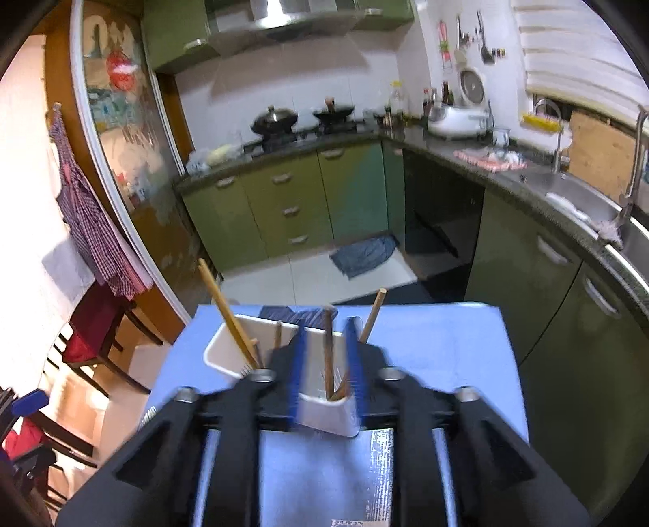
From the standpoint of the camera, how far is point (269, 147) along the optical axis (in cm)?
143.8

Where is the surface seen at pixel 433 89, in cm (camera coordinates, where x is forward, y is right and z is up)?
(122.7, 73.4, 117.9)

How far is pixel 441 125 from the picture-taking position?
100.2 centimetres

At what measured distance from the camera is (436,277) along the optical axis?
47.44 inches

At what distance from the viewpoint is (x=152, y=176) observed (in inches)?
42.31

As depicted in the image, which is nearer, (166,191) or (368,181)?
(166,191)

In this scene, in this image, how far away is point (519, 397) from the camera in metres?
0.23

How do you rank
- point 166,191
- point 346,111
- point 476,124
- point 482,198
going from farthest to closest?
point 346,111
point 166,191
point 476,124
point 482,198

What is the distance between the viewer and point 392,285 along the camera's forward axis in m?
1.48

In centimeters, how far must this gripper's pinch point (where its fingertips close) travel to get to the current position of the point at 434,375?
26.3

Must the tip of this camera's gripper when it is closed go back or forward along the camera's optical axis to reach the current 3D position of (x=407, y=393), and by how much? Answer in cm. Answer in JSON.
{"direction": "back", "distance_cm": 6.0}

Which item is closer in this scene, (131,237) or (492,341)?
(492,341)

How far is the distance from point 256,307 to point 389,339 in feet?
0.86

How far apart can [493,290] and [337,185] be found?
110.2 cm

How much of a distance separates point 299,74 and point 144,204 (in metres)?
1.42

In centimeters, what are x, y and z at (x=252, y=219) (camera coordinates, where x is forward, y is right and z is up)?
(154.5, -45.1, 30.8)

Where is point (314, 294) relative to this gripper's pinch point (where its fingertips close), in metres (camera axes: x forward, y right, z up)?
(1.414, -0.054, -0.129)

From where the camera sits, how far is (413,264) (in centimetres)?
148.8

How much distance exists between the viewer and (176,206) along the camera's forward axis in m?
1.32

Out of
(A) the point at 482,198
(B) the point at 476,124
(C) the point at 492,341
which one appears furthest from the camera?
(B) the point at 476,124

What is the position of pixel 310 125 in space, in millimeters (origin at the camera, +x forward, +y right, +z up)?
(1721, -95, 1108)

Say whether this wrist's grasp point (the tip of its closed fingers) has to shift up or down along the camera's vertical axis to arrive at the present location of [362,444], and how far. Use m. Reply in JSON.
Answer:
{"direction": "down", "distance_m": 0.185}

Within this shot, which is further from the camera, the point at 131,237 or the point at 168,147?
the point at 168,147

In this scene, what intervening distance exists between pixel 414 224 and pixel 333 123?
85.0cm

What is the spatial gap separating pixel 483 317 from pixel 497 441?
0.39m

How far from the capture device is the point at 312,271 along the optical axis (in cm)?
172.1

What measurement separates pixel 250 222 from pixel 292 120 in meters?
0.72
